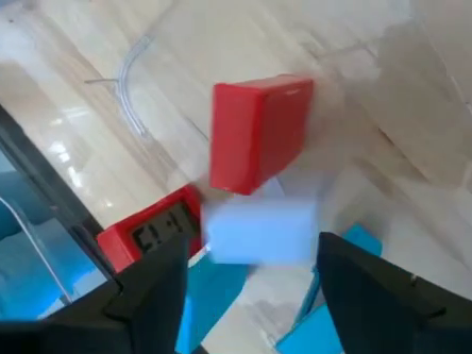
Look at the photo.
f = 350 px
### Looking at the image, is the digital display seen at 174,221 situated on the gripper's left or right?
left

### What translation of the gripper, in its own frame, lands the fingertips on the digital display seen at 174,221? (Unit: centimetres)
3.7cm left, 2.6cm down and 7.3cm forward

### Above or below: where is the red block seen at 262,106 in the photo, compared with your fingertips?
above

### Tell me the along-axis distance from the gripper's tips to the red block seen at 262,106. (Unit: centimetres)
about 1.3cm

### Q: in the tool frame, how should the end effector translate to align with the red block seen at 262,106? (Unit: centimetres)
0.1cm right and 4.2cm up

